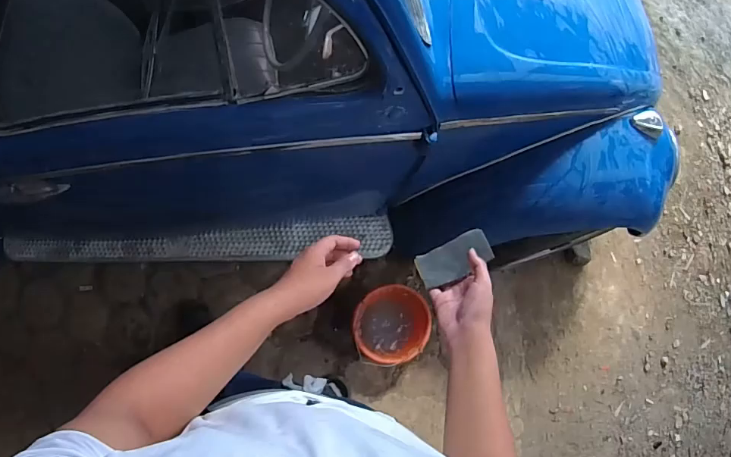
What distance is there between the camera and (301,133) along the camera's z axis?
2.669ft

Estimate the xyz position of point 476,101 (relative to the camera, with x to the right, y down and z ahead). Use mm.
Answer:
(226, -248, 887)

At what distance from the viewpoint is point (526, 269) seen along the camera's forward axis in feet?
5.511

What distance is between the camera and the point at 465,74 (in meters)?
0.842

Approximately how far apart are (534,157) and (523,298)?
2.413 ft

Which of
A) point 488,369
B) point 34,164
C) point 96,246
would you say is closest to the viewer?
point 488,369

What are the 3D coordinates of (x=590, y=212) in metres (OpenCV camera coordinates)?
(0.599, -0.040, 1.131)

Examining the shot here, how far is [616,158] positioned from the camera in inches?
42.17

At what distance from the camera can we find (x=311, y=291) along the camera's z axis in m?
0.560

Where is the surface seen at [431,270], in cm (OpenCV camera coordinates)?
(10.2, 6.3, 70.9)

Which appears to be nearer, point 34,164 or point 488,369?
point 488,369

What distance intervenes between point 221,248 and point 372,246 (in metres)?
0.462

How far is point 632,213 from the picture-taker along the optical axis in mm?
1174

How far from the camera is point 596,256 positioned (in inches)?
69.13

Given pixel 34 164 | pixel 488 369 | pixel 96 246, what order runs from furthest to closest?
pixel 96 246
pixel 34 164
pixel 488 369

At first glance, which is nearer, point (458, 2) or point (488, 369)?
point (488, 369)

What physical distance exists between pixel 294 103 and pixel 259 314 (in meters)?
0.406

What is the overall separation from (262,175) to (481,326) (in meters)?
0.764

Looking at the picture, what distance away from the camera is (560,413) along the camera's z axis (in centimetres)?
157.2

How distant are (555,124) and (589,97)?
0.113m

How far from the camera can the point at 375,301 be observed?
4.714 ft

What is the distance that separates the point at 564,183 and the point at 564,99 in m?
0.213
